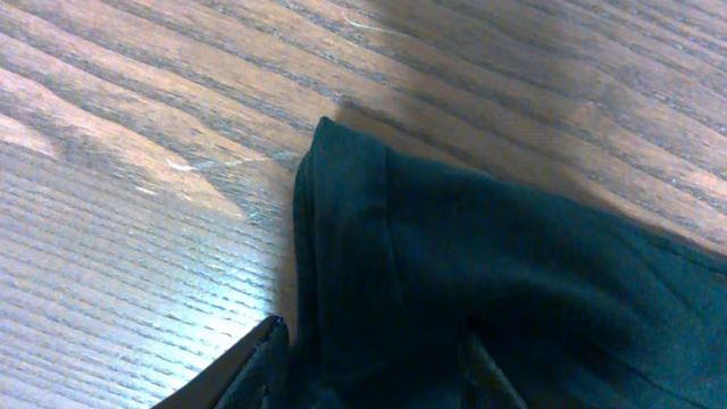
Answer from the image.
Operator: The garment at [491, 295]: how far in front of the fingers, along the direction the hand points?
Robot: Around 1.7 cm
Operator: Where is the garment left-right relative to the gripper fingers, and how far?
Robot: Right by 3.8 cm
